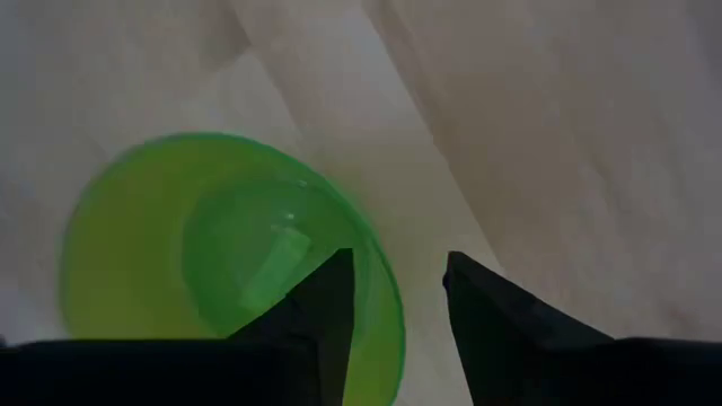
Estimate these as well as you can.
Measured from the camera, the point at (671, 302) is 14cm away.
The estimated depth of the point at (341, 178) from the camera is 15cm.
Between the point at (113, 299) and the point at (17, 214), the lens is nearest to the point at (113, 299).
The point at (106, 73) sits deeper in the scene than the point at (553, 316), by 10cm.
